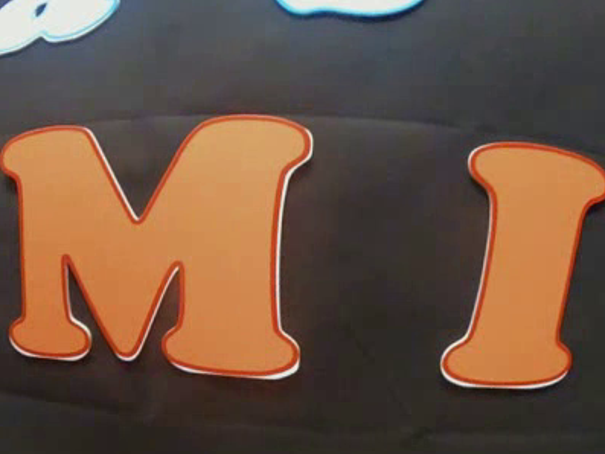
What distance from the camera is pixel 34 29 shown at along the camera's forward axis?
1.664 ft

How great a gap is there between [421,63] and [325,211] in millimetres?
206

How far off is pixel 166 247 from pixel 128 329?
0.112 m

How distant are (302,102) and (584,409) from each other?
50.7 centimetres

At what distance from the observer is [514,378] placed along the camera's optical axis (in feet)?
1.590

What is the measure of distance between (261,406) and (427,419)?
0.190 metres

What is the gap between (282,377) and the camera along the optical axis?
19.33 inches

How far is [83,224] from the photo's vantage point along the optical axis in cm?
48.7

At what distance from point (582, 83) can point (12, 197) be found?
0.648 m

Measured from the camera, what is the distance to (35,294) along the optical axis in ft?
1.633

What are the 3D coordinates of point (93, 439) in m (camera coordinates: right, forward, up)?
(-0.268, 0.521, -0.289)

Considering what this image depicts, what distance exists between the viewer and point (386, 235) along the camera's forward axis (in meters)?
0.479

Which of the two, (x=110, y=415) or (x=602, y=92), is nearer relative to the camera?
(x=602, y=92)

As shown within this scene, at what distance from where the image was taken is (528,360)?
1.583 ft

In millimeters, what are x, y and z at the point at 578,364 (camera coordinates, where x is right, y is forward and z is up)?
(322, 481, -159)

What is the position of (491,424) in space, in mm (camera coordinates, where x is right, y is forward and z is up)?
(223, 492, -246)

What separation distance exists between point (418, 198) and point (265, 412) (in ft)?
1.005

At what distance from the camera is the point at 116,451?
52.1 cm

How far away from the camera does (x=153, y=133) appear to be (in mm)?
487
